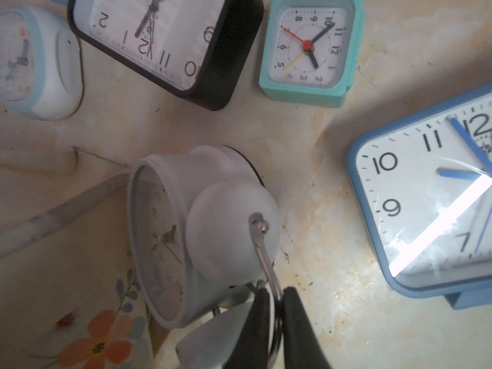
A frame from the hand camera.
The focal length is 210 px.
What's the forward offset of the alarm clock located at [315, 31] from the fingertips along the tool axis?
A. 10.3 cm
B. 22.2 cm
A
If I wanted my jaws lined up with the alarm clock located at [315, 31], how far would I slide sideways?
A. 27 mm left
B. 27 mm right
B
